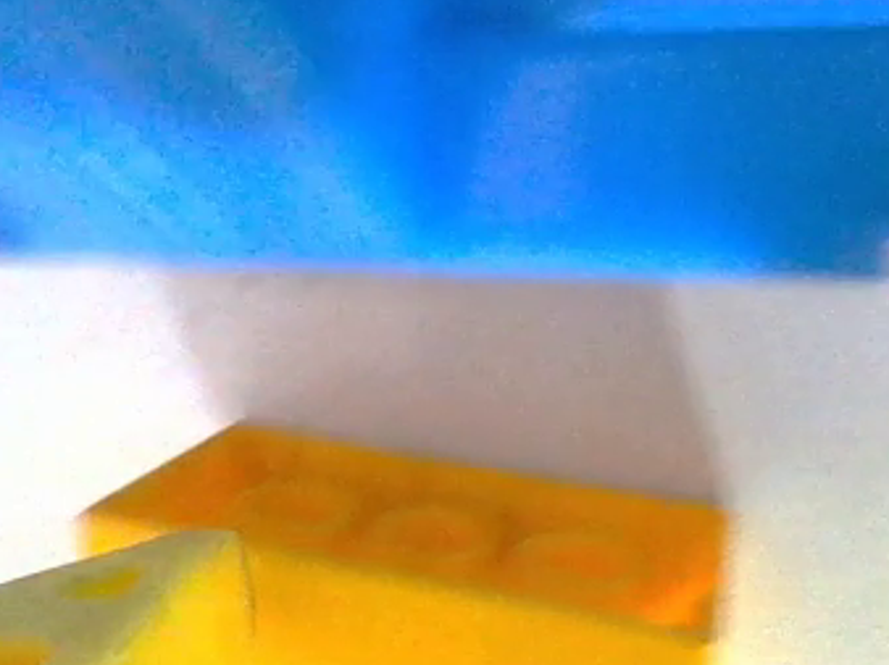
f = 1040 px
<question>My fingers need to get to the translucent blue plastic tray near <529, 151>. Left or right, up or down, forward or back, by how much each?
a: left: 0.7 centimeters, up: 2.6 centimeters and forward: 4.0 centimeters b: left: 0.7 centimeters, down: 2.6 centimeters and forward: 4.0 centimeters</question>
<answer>a: left: 0.7 centimeters, up: 2.6 centimeters and forward: 4.0 centimeters</answer>
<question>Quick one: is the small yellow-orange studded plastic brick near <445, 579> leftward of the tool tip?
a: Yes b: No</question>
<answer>a: Yes</answer>
